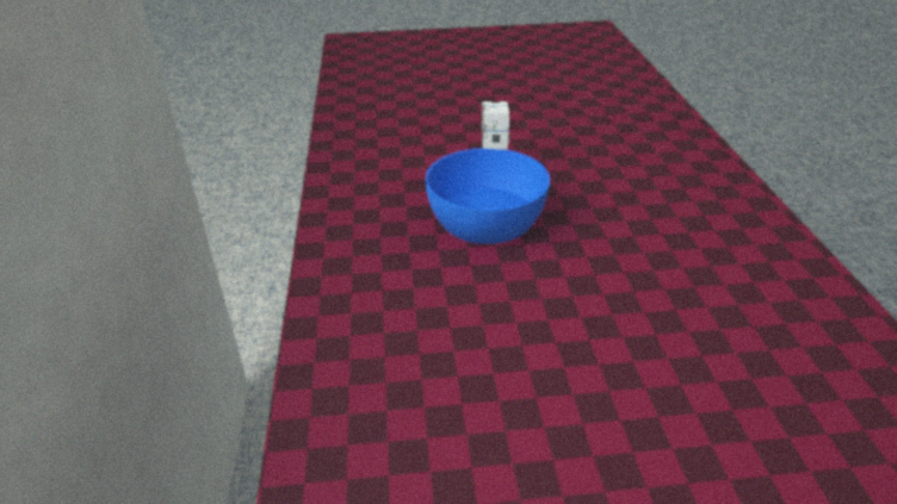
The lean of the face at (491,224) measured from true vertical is 11°.
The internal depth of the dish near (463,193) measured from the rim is 4.3 centimeters.
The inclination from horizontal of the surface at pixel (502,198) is 1°.
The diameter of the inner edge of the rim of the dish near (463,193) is 12.4 centimeters.
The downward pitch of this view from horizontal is 36°.
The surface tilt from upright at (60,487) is 0°.
